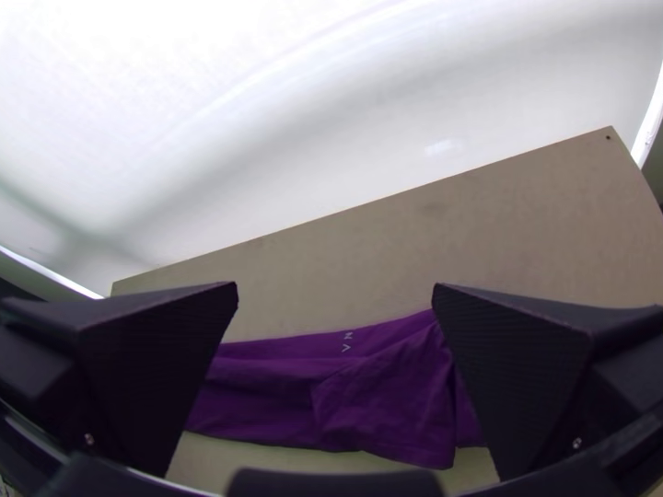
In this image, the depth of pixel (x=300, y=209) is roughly 61.9 cm.
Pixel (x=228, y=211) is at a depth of 61.3 cm.
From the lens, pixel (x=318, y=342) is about 39.0 cm away.
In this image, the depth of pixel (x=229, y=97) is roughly 37.2 cm.
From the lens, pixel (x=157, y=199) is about 56.1 cm away.
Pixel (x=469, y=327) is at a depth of 8.4 cm.
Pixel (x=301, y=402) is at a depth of 36.9 cm.
